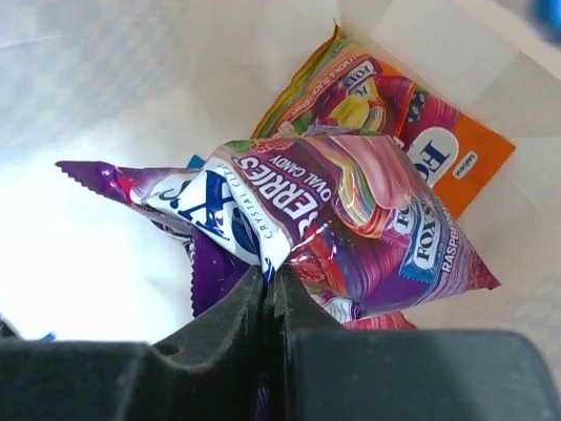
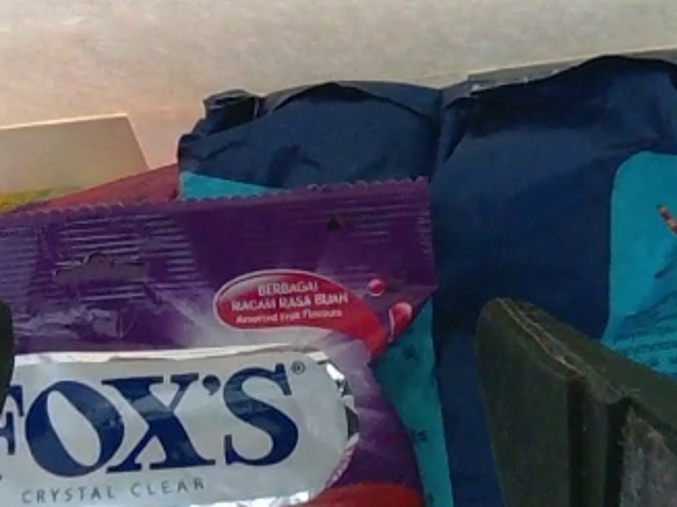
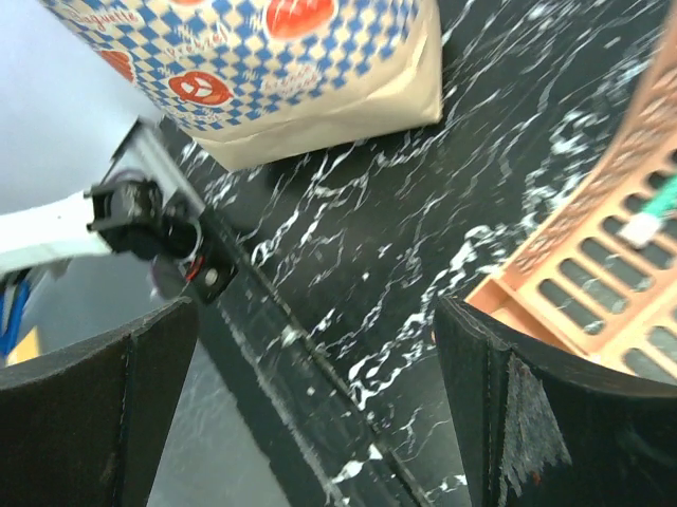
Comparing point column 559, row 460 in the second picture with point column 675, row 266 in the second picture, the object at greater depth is point column 675, row 266 in the second picture.
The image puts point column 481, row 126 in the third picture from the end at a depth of 31.4 centimetres.
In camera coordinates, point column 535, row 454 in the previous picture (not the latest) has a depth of 12.3 centimetres.
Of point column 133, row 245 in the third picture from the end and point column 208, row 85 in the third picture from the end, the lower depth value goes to point column 133, row 245 in the third picture from the end.
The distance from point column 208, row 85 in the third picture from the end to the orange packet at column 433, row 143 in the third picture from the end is 19.8 centimetres.
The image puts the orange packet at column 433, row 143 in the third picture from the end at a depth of 31.9 centimetres.
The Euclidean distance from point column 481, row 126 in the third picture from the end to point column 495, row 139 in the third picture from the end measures 1.4 centimetres.
